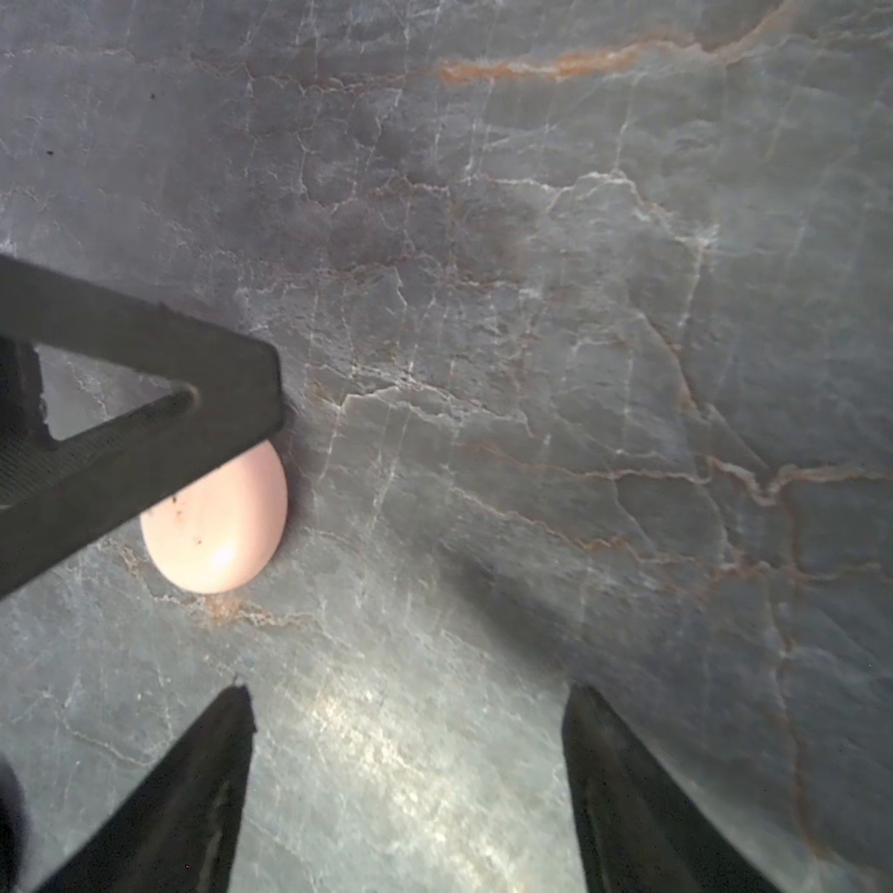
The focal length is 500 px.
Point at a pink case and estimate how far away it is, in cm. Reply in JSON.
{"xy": [225, 533], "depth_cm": 13.8}
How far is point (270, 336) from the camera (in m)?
0.16
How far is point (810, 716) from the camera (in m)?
0.10
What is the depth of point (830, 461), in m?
0.10
